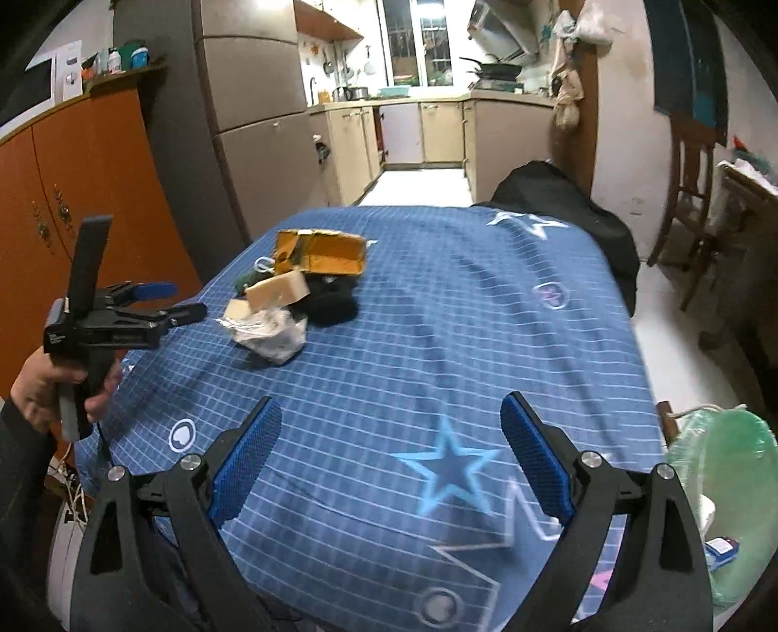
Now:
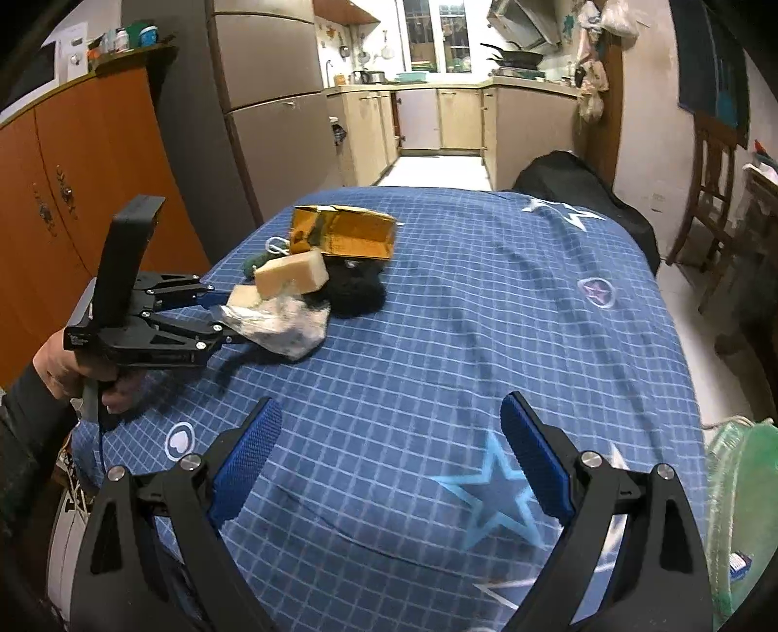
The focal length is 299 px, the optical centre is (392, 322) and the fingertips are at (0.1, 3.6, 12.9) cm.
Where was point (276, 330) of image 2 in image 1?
[268, 335]
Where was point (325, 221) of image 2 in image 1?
[304, 243]
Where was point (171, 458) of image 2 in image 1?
[175, 450]
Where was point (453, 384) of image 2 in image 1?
[413, 378]
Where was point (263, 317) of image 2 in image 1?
[255, 326]
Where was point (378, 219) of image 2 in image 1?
[351, 240]
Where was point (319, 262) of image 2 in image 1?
[300, 278]
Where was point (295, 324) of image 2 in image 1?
[283, 329]
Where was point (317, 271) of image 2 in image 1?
[298, 286]
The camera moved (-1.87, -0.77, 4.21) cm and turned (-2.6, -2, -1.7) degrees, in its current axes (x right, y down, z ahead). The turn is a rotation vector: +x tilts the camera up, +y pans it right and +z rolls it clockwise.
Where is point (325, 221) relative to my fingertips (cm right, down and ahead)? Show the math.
In image 1: (304, 243)
Lens distortion: small
Corrected for the turn = (304, 243) rotated by (2.6, 2, 1.7) degrees = (317, 227)
Parallax in x = 317 - 325 = -8 px, too small to triangulate
Depth by eye ≈ 25.1 cm
Right of the camera ≈ -6.0 cm
Down from the camera ≈ -8.9 cm
Offset = (right, down, depth) - fingertips = (-6.0, -8.9, 25.1) - (0.1, 3.6, 12.9) = (-6.1, -12.5, 12.2) cm
Between the fingers? no
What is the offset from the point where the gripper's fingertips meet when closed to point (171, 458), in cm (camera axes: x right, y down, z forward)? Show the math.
In image 1: (175, 450)
Lens distortion: too large to triangulate
Depth by eye ≈ 17.4 cm
Right of the camera ≈ -17.9 cm
Down from the camera ≈ 11.1 cm
Offset = (right, down, depth) - fingertips = (-17.9, 11.1, 17.4) - (0.1, 3.6, 12.9) = (-18.0, 7.5, 4.5) cm
Between the fingers? no
